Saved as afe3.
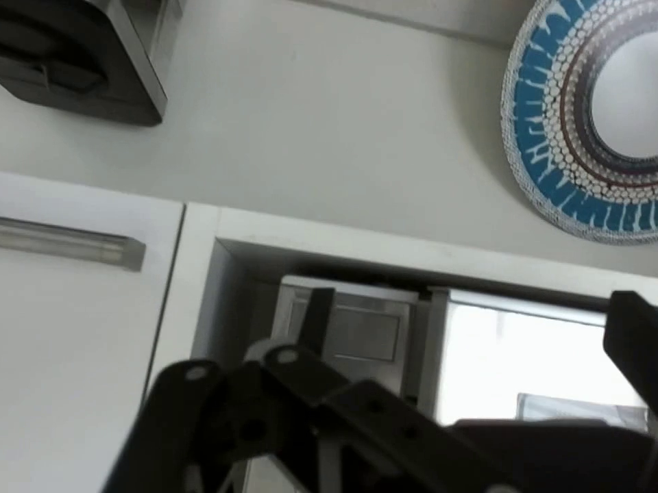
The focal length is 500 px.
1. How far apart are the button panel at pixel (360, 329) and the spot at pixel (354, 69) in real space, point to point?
Around 43.0 centimeters
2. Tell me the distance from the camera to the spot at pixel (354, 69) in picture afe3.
Around 64.0 centimeters
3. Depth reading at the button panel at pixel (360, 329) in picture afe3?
Around 31.2 centimeters
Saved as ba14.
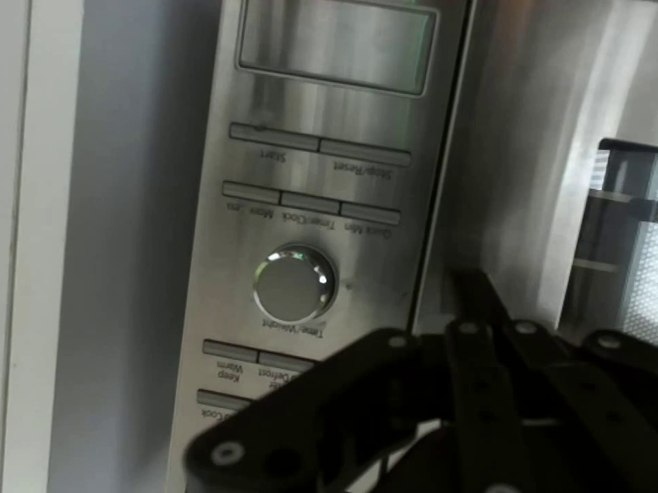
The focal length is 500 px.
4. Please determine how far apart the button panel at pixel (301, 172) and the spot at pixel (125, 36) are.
Around 9.1 centimeters
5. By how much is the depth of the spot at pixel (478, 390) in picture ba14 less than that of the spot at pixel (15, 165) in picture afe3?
51.8 centimeters
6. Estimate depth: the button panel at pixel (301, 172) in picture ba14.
Around 18.8 centimeters
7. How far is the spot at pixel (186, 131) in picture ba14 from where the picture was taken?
Around 26.3 centimeters
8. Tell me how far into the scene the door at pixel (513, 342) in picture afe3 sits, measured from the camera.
Around 28.2 centimeters
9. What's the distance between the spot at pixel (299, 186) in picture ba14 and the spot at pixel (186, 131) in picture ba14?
Around 10.2 centimeters
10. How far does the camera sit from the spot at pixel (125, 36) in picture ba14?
Around 20.6 centimeters
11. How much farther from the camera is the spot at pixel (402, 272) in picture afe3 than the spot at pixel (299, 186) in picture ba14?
12.7 centimeters
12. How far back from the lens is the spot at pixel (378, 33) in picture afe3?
Around 64.8 centimeters
